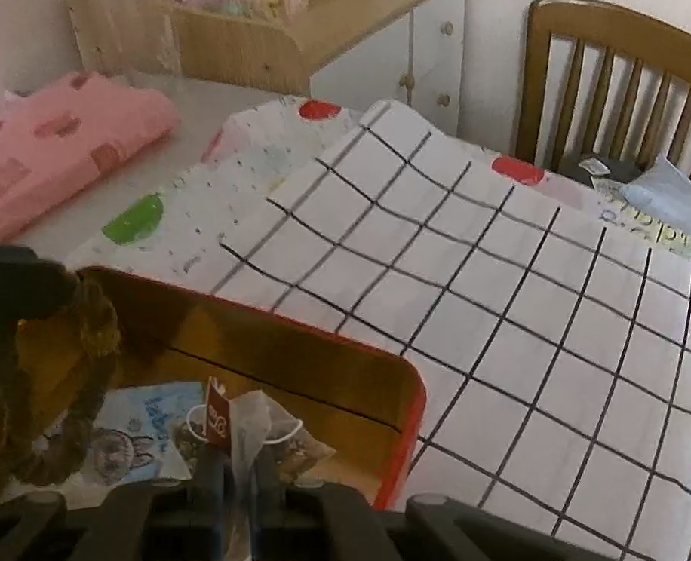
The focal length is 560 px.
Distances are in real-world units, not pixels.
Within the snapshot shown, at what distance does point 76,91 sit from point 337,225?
1.086 ft

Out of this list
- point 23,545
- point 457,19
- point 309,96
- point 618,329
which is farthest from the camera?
point 457,19

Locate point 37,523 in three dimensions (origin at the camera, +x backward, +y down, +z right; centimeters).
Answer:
(-6.9, 3.7, -4.5)

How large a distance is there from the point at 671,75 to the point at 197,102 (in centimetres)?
76.4

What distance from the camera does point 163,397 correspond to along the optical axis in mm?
253

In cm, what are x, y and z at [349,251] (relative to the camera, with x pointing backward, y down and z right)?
(-35.8, -1.8, 0.3)

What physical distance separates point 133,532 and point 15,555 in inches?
0.71

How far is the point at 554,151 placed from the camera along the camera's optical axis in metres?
1.001

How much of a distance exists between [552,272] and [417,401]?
18.3 cm

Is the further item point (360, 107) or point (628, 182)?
point (628, 182)

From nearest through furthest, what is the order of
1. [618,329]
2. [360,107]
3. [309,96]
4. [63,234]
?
1. [618,329]
2. [63,234]
3. [309,96]
4. [360,107]

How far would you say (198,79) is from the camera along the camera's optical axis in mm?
559

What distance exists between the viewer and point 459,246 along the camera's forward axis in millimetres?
361

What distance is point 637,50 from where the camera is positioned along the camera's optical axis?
2.563 feet

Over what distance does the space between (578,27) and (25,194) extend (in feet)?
2.818

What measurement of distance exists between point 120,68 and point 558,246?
1.678 ft

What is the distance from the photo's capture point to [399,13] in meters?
0.686

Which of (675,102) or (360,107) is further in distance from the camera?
(675,102)

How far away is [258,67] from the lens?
533mm

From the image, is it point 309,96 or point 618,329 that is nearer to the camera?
point 618,329

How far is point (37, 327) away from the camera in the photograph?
0.783 feet

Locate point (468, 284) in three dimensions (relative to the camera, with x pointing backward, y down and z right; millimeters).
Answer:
(-337, 2, 75)

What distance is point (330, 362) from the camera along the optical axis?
242 mm
